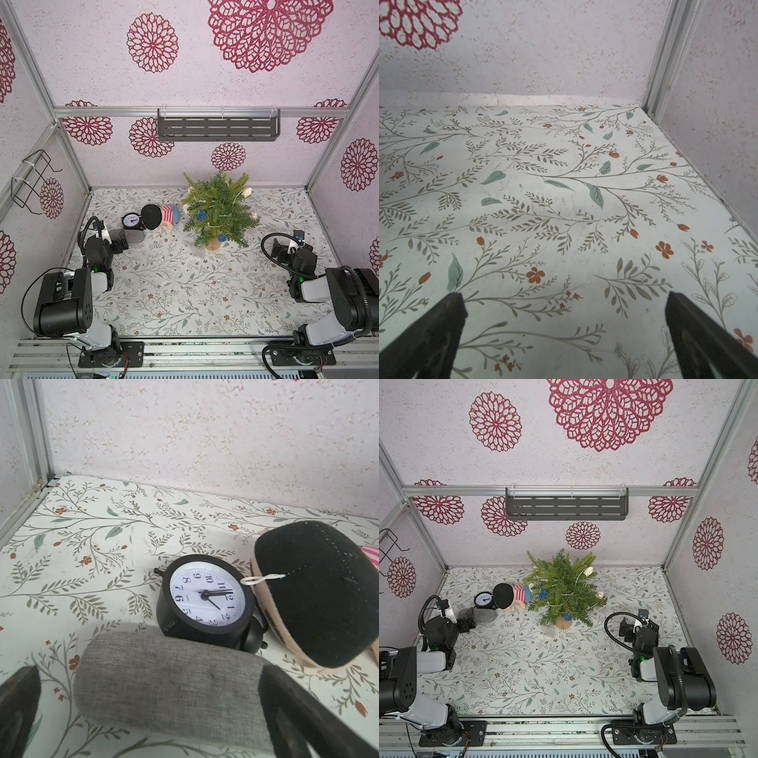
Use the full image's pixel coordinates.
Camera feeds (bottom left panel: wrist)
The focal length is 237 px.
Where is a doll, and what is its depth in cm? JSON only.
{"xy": [321, 598], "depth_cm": 18.1}
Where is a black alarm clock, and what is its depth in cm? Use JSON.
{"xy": [203, 599], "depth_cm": 21.6}
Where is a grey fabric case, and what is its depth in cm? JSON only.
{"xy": [171, 683], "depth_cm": 16.5}
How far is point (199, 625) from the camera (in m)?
0.191
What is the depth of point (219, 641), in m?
0.194
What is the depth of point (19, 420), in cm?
35.8
